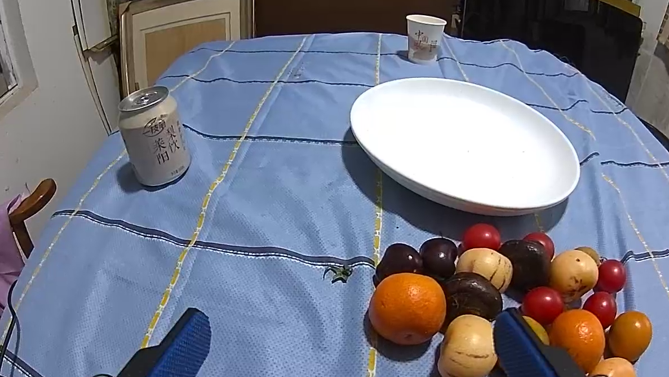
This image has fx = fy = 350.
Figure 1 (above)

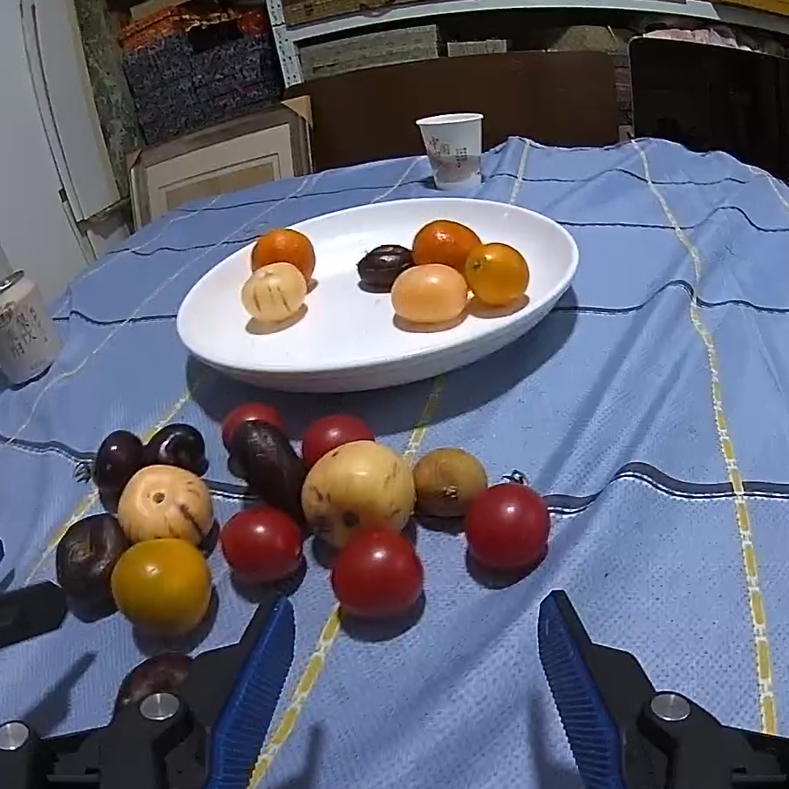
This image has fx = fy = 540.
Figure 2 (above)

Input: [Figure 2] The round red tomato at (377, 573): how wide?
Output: ~30 mm
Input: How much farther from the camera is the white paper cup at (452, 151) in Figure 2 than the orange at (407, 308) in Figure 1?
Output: 323 mm
